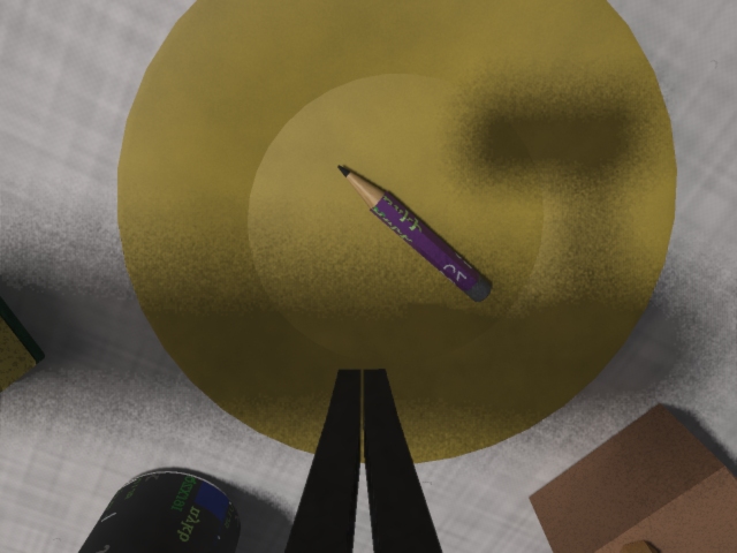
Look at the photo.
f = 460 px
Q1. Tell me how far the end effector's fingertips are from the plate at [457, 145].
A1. 112 mm

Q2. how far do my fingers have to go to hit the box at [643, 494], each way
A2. right by 134 mm; down by 90 mm; forward by 49 mm

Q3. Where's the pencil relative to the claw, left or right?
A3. right

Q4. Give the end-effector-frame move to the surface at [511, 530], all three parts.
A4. right by 89 mm; down by 153 mm; forward by 88 mm

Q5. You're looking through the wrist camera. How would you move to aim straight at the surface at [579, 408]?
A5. right by 117 mm; down by 67 mm

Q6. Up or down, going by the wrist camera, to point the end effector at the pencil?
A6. up

